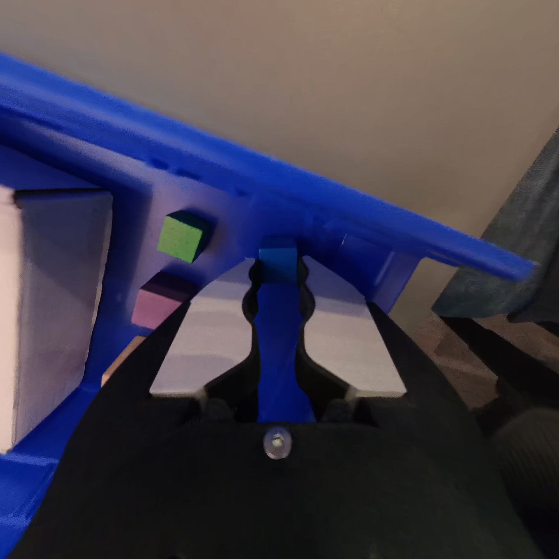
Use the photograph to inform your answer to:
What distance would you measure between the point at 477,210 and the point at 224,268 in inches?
6.43

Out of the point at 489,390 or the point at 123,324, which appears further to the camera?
the point at 489,390

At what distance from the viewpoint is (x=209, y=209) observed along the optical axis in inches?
5.49

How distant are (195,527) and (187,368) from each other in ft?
0.116

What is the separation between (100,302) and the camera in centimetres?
16.1

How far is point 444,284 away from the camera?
165mm

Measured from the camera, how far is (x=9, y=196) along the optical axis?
0.084m

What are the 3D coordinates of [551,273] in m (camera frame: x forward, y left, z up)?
(0.179, -0.208, 0.005)

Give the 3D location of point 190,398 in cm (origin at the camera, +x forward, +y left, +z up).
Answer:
(6.1, 2.3, -3.1)

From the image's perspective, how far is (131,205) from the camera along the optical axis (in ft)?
0.450

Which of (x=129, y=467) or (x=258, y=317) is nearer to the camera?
(x=129, y=467)

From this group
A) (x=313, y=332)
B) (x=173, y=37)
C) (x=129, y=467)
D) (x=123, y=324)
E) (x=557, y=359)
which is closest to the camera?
(x=129, y=467)

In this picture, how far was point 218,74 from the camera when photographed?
0.116m

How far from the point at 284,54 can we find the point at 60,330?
0.618 feet

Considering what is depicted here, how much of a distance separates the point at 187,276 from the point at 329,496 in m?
0.140

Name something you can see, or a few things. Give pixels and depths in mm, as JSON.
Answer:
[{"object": "closed white box", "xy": [51, 302], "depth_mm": 118}, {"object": "small blue cube", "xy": [276, 269], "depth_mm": 126}, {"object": "purple cube", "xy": [154, 305], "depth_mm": 135}, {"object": "blue bin", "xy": [272, 181], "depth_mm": 43}, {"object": "dark chair", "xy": [494, 294], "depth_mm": 191}, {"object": "green cube", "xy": [181, 238], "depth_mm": 125}]

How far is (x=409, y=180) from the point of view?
0.138 meters

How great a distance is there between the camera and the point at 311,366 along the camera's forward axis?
2.72 inches
